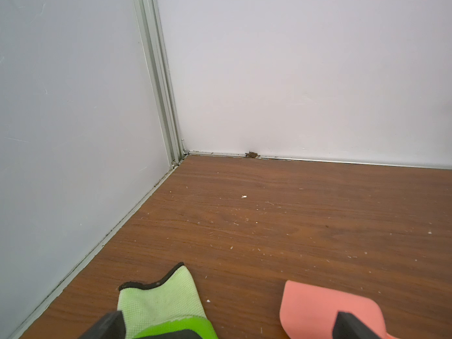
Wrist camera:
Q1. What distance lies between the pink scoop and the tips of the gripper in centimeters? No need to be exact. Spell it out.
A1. eleven centimetres

